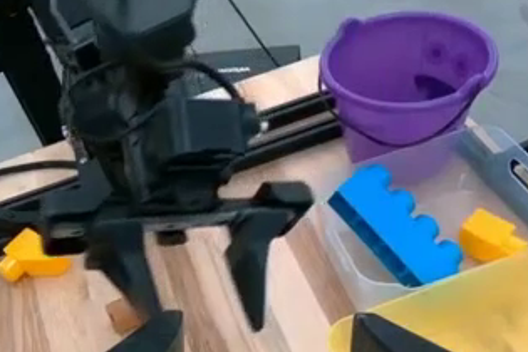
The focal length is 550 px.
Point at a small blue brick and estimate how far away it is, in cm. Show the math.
Position in the image: (398, 235)
Edge pixels: (373, 252), (412, 216)
Apparent size = √((412 − 373)² + (252 − 216)²) = 53 px
Physical size ≈ 5.0 cm
Depth = focal length × physical size ÷ apparent size = 550 × 5.0 ÷ 53 = 51.9 cm
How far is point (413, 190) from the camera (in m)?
0.585
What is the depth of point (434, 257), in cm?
49.3
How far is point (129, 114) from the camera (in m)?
0.350
